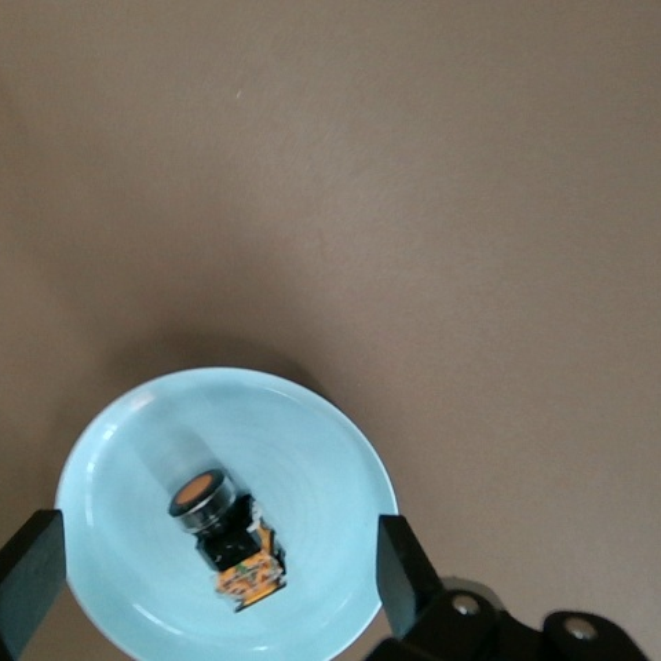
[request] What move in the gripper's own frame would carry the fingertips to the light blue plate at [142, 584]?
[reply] 56 mm left; 101 mm down; 131 mm forward.
